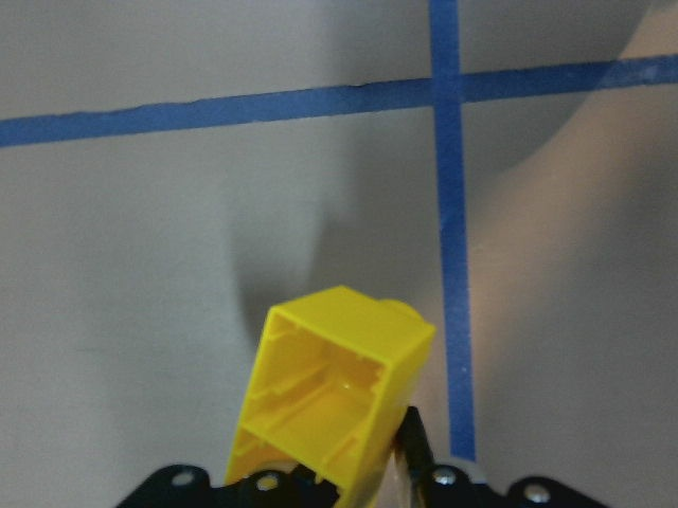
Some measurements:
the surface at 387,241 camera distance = 18.6 centimetres.
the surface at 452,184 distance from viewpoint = 18.3 centimetres.
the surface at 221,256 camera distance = 18.7 centimetres.
